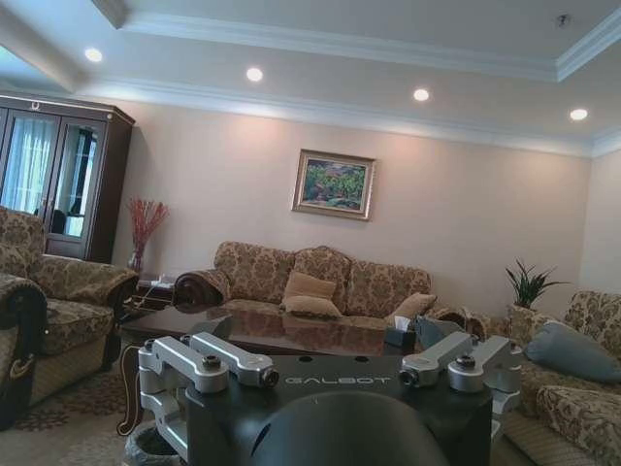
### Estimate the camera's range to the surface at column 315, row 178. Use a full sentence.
The surface at column 315, row 178 is at a depth of 3.94 meters.

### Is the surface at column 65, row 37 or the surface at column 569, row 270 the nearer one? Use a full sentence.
Depth-wise, of the surface at column 65, row 37 and the surface at column 569, row 270, the nearer is the surface at column 65, row 37.

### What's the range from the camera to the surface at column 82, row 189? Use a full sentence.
The distance from the camera to the surface at column 82, row 189 comes out to 3.67 meters.

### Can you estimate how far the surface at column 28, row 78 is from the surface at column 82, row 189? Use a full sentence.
The straight-line distance between the surface at column 82, row 189 and the surface at column 28, row 78 is 1.37 meters.

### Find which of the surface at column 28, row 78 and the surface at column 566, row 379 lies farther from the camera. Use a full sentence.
When the surface at column 28, row 78 and the surface at column 566, row 379 are compared by camera distance, the farther is the surface at column 28, row 78.

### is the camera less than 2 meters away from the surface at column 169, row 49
No.

